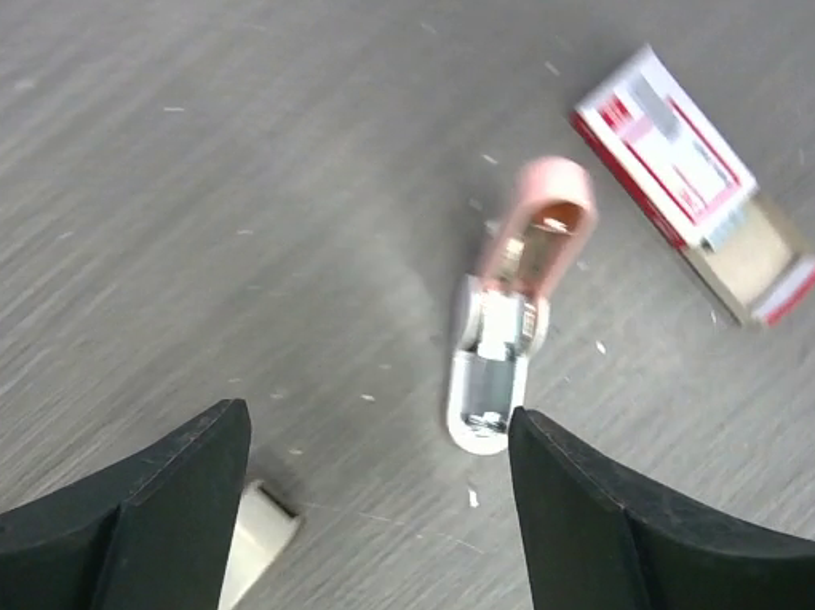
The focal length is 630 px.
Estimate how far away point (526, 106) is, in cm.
24.6
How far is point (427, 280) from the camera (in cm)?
24.4
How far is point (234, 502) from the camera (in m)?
0.135
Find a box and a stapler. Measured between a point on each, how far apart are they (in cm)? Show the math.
Box: pixel (643, 125), depth: about 23.8 cm
Stapler: pixel (532, 246), depth: about 19.7 cm
Gap across the image: about 7.4 cm
Depth gap = 23.8 - 19.7 = 4.1 cm
Total distance = sqrt(gap across the image^2 + depth gap^2) = sqrt(7.4^2 + 4.1^2) = 8.5 cm
